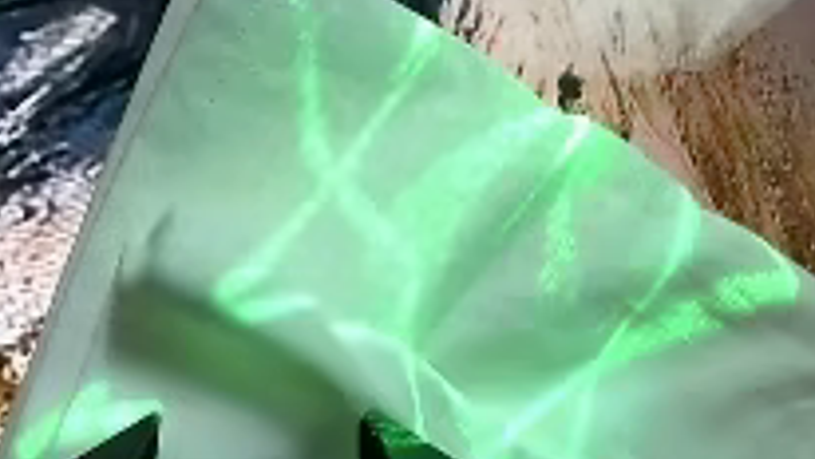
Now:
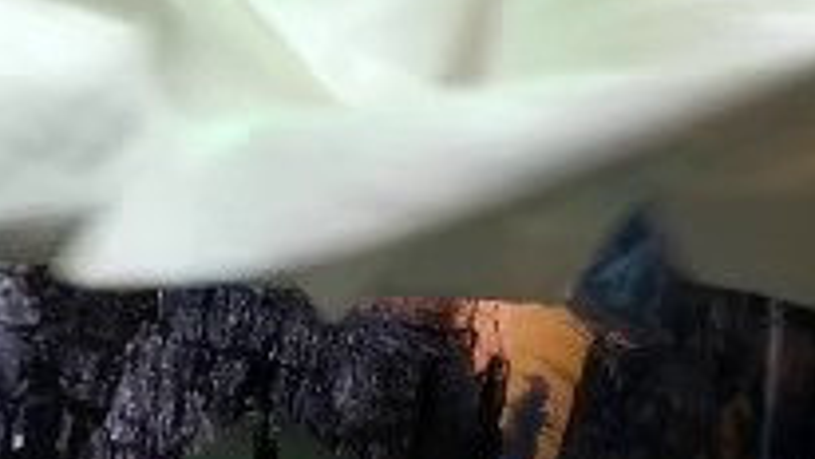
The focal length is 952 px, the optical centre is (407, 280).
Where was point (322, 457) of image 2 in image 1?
on the gripper
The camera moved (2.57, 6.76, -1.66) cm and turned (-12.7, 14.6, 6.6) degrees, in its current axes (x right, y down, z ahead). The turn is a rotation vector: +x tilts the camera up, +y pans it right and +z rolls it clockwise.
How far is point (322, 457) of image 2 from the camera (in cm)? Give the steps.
Match in image 1: it moves with the camera, so can't triangulate
Depth by eye ≈ 14.1 cm
